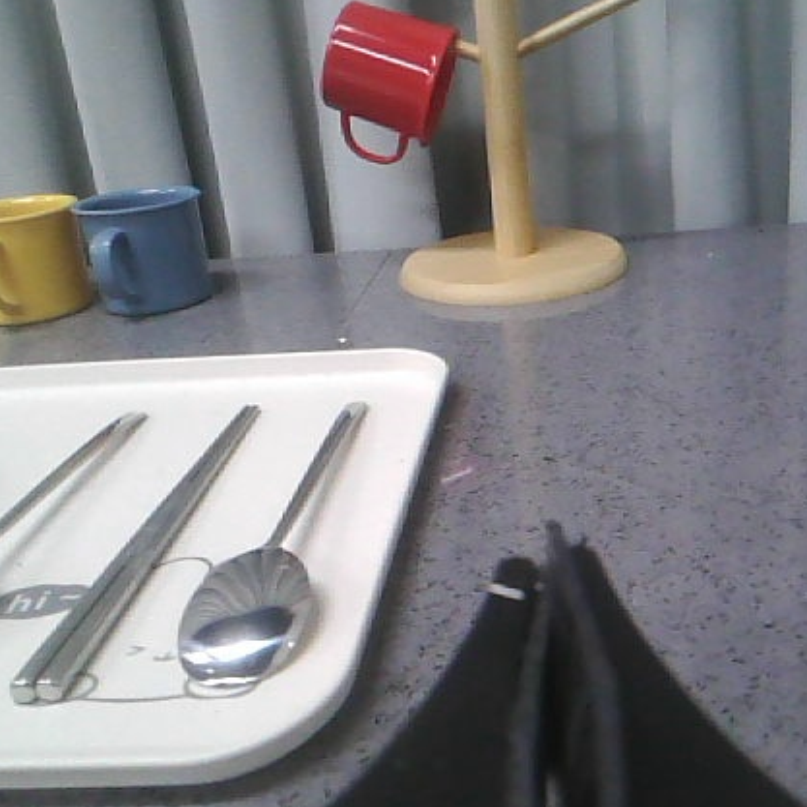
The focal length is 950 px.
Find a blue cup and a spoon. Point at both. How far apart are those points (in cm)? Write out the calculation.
Blue cup: pixel (142, 231), depth ~ 57.4 cm
Spoon: pixel (244, 618), depth ~ 27.5 cm
Gap in the image plane ~ 21.5 cm
Depth gap = 57.4 - 27.5 = 29.9 cm
Distance = sqrt(gap in the image plane**2 + depth gap**2) = sqrt(21.5**2 + 29.9**2) = 36.8 cm
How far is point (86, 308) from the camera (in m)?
0.618
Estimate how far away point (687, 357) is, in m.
0.470
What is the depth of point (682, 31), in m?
0.658
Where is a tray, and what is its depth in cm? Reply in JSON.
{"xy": [138, 724], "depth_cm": 24.8}
